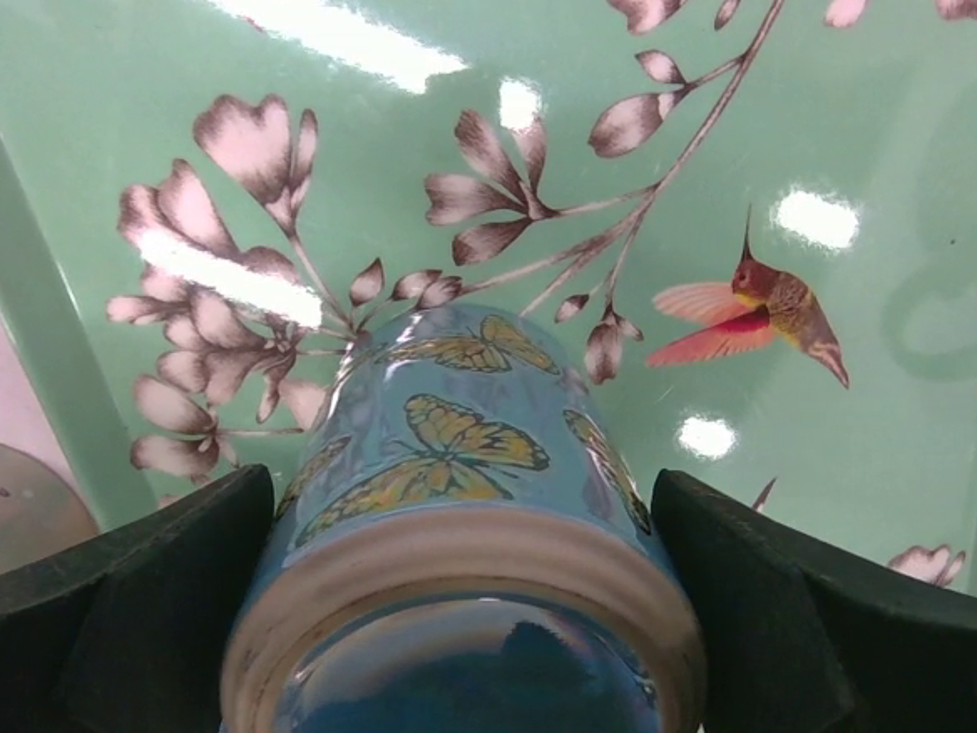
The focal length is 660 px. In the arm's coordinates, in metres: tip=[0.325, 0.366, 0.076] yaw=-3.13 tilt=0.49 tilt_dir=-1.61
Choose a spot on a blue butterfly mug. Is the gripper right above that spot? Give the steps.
Blue butterfly mug: at (469, 628)
Where the gripper would land: (462, 482)
Gap right in the picture ≈ 0.000 m
Gap up in the picture ≈ 0.004 m
Picture right, in the arm's axes = (cos(yaw), sin(yaw)) = (cos(-3.13), sin(-3.13)) = (-1.000, -0.012)
Picture up, in the arm's axes = (-sin(yaw), cos(yaw)) = (0.012, -1.000)
Move = gap right · picture right + gap up · picture up = 0.000 · (-1.000, -0.012) + 0.004 · (0.012, -1.000) = (0.000, -0.004) m
Goal = tip + move = (0.325, 0.366) + (0.000, -0.004) = (0.325, 0.362) m
Distance to move = √(0.000² + (-0.004)²) = 0.004 m
Lined up (within 0.02 m)? 0.004 < 0.02, so yes
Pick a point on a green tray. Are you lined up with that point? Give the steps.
Green tray: at (844, 138)
Where the gripper would land: (462, 482)
Gap right in the picture ≈ 0.107 m
Gap up in the picture ≈ 0.074 m
Picture right, in the arm's axes = (cos(yaw), sin(yaw)) = (cos(-3.13), sin(-3.13)) = (-1.000, -0.012)
Picture up, in the arm's axes = (-sin(yaw), cos(yaw)) = (0.012, -1.000)
Move = gap right · picture right + gap up · picture up = 0.107 · (-1.000, -0.012) + 0.074 · (0.012, -1.000) = (-0.106, -0.075) m
Goal = tip + move = (0.325, 0.366) + (-0.106, -0.075) = (0.219, 0.291) m
Distance to move = √((-0.106)² + (-0.075)²) = 0.130 m
Lined up (within 0.02 m)? 0.130 ≥ 0.02, so no
